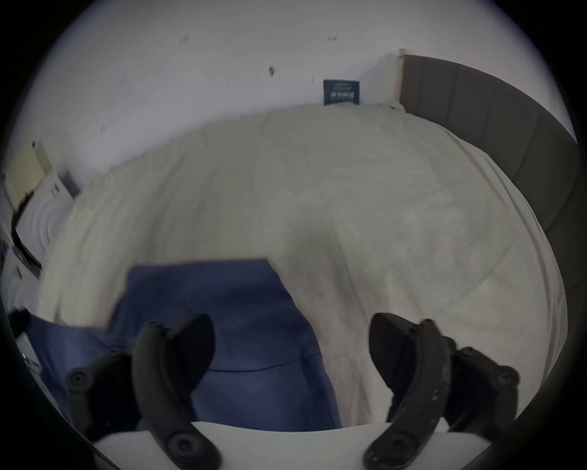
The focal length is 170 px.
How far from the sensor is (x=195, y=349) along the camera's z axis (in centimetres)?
6.8

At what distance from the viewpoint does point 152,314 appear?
0.130 m

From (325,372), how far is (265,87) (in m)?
0.881

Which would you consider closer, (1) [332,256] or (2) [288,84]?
(1) [332,256]

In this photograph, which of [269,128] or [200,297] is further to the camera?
[269,128]

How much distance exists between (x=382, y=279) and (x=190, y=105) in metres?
0.923

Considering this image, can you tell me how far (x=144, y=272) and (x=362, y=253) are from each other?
24.4cm

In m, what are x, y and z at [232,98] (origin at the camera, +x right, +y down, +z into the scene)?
(-0.267, -0.599, 0.575)

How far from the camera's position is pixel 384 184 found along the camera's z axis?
21.2 cm

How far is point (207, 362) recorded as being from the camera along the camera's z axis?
0.074 m

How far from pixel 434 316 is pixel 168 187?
1.400 ft

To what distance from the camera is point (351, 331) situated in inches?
4.63

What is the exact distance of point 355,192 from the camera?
0.679ft

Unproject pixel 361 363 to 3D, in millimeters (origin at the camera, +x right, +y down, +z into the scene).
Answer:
(52, 97, 102)

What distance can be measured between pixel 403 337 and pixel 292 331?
81 millimetres

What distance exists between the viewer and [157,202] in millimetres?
238

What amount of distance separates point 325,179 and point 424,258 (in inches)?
6.18

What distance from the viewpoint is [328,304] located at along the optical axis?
13.2 cm

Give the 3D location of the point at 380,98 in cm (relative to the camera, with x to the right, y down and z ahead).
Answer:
(43.6, -68.7, 62.3)

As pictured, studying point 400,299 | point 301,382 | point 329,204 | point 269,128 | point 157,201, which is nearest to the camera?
point 301,382

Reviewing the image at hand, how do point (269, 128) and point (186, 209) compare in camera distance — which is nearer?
point (186, 209)

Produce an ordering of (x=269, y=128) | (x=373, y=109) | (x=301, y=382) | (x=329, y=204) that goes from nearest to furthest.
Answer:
(x=301, y=382) < (x=329, y=204) < (x=269, y=128) < (x=373, y=109)

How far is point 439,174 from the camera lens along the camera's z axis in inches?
8.74
